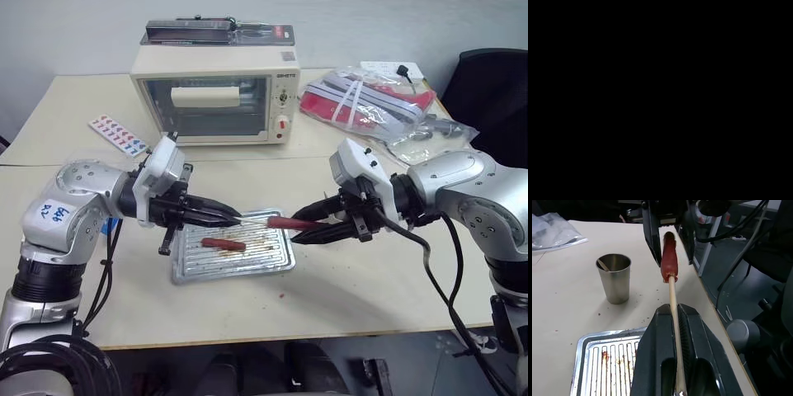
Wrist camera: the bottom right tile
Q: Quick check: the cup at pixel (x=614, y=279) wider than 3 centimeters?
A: Yes.
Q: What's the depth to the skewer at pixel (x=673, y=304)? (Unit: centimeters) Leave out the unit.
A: 9.6
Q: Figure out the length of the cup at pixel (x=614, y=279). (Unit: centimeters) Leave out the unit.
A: 9.2
